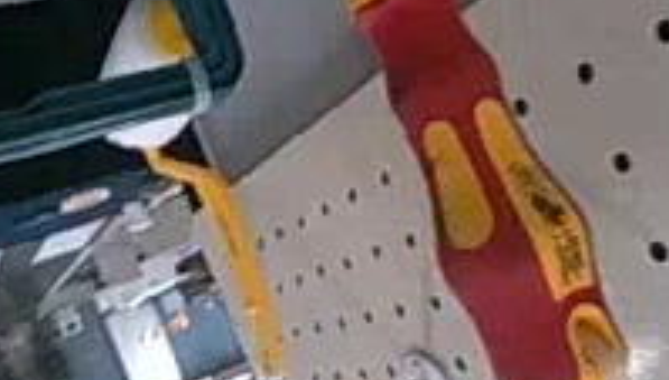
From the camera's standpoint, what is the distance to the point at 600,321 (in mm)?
139

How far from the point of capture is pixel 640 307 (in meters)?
0.22

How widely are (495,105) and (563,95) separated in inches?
3.66

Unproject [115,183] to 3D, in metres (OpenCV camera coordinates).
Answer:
(-0.518, -0.014, 1.752)

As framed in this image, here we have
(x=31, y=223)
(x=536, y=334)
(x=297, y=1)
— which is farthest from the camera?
(x=31, y=223)

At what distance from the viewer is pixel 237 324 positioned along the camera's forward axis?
515mm

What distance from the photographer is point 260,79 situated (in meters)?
0.44

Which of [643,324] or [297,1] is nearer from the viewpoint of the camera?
[643,324]

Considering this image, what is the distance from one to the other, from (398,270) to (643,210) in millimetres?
134

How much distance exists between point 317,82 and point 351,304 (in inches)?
4.68

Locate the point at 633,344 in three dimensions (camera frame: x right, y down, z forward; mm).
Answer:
(97, 50, 231)

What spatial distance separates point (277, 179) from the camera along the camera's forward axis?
15.75 inches

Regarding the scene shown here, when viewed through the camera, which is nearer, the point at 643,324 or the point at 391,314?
the point at 643,324

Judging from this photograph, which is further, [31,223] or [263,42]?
[31,223]

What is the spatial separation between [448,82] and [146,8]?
0.16 meters

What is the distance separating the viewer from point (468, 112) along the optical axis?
0.469 feet

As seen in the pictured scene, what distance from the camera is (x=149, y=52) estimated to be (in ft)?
0.88

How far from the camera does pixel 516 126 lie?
0.15 metres

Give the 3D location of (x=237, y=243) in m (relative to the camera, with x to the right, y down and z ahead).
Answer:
(-0.041, 0.023, 0.309)

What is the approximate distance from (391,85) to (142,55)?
0.481ft

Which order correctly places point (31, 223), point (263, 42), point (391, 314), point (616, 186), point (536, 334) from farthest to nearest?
point (31, 223)
point (263, 42)
point (391, 314)
point (616, 186)
point (536, 334)

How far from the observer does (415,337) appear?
33.4cm
